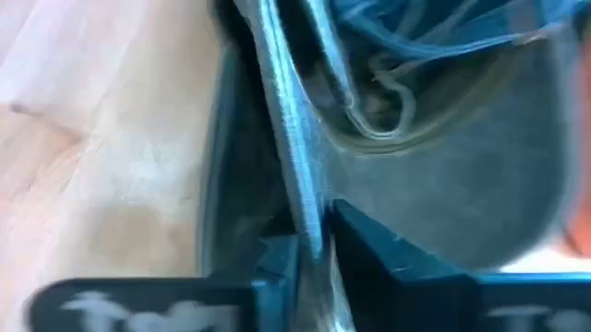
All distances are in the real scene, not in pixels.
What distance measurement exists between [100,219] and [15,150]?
0.158 feet

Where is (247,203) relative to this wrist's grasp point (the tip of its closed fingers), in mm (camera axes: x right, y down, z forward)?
(-36, 1, 51)

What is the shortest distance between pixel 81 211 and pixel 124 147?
0.037 m

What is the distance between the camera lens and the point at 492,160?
0.485 ft

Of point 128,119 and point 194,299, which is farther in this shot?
point 128,119

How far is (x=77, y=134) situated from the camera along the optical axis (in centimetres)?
14.6

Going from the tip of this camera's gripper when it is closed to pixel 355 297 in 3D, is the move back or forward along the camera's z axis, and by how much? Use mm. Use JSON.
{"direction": "back", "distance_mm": 28}

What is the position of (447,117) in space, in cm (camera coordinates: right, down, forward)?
(7.9, -2.5, 15.5)

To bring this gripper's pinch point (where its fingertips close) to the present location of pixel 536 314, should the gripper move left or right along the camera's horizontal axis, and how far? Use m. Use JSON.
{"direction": "right", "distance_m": 0.018}

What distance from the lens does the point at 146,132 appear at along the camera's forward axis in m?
0.156

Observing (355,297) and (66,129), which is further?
(66,129)

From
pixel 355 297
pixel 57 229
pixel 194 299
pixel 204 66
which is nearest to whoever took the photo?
pixel 194 299

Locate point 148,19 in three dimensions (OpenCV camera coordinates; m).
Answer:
(-0.078, -0.079, 0.159)

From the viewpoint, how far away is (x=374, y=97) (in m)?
0.158

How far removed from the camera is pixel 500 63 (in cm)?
14.4

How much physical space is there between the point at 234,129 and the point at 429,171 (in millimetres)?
105

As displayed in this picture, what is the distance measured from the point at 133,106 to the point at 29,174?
56 mm

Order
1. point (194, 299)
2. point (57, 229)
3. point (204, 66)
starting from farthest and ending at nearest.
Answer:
point (204, 66) > point (57, 229) > point (194, 299)

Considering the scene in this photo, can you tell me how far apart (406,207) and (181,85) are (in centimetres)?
13.6

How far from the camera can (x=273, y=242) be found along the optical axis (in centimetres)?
7.3

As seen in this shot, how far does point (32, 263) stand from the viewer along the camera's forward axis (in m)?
0.137

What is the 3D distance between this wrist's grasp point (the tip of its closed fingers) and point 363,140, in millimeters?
65

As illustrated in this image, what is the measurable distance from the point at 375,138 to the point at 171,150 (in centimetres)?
10.8

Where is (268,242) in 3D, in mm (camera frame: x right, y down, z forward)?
(-6, 18, 73)

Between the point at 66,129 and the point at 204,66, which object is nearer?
the point at 66,129

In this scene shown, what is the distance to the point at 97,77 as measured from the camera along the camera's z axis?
15.0 centimetres

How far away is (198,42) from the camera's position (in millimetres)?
167
